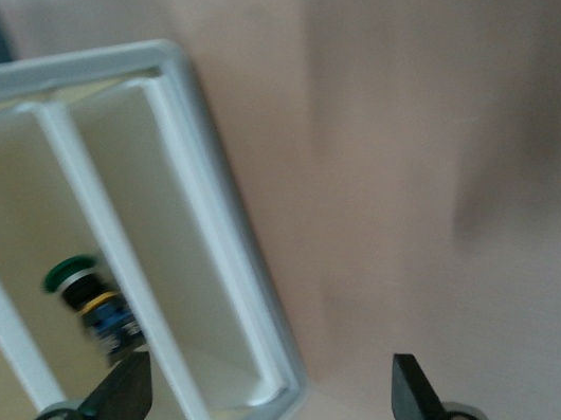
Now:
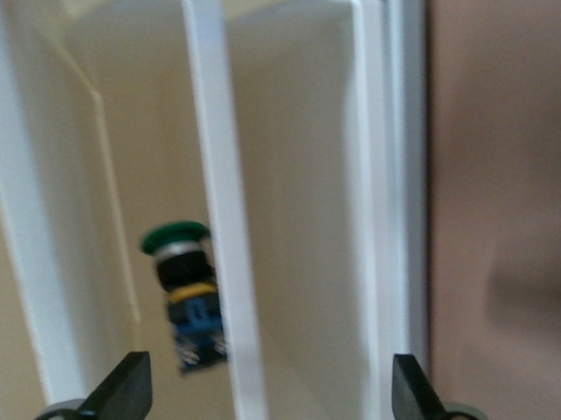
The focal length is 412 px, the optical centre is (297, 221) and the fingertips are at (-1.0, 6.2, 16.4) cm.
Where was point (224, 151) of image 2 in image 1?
[96, 196]
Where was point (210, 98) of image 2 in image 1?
[76, 167]
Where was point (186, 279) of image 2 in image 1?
[89, 295]
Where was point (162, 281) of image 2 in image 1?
[70, 304]
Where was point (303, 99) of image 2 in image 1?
[132, 146]
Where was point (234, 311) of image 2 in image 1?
[140, 302]
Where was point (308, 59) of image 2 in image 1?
[126, 117]
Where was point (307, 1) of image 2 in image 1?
[113, 88]
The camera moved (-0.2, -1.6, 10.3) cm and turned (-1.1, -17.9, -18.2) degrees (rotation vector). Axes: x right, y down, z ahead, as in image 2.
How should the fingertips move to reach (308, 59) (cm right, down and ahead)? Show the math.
Match in image 1: (126, 117)
Lens distortion: small
Without the rotation = (126, 117) rotated by (1.1, 17.9, 18.2) degrees = (300, 89)
Disparity in y = 89 - 59 = 30 px
Pixels from centre = 89 - 221 = -132 px
Depth = (focal length * move down - pixels from centre * move ahead) / disparity = (412 * (-1.6) - (-132) * 10.3) / 30 = (-659.2 - (-1359.6)) / 30 = 700.4 / 30 = 23.3 cm
Right of the camera = (x - centre x) * depth / focal length = (308 - 297) * 23.3 / 412 = 0.6 cm
Down from the camera = (y - centre y) * depth / focal length = (59 - 221) * 23.3 / 412 = -9.2 cm
Offset = (right, down, depth) - fingertips = (0.6, -9.2, 23.3) - (-1.0, 6.2, 16.4) = (1.6, -15.4, 6.9) cm
Between the fingers? no
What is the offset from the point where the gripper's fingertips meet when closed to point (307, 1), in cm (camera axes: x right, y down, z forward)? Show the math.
Match in image 1: (113, 88)
Lens distortion: small
Without the rotation = (113, 88) rotated by (1.1, 17.9, 18.2) degrees = (297, 60)
Disparity in y = 60 - 1 = 59 px
Pixels from centre = 60 - 221 = -161 px
Depth = (focal length * move down - pixels from centre * move ahead) / disparity = (412 * (-1.6) - (-161) * 10.3) / 59 = (-659.2 - (-1658.3)) / 59 = 999.1 / 59 = 16.9 cm
Right of the camera = (x - centre x) * depth / focal length = (307 - 297) * 16.9 / 412 = 0.4 cm
Down from the camera = (y - centre y) * depth / focal length = (1 - 221) * 16.9 / 412 = -9.0 cm
Offset = (right, down, depth) - fingertips = (0.4, -9.0, 16.9) - (-1.0, 6.2, 16.4) = (1.4, -15.2, 0.5) cm
Between the fingers? no
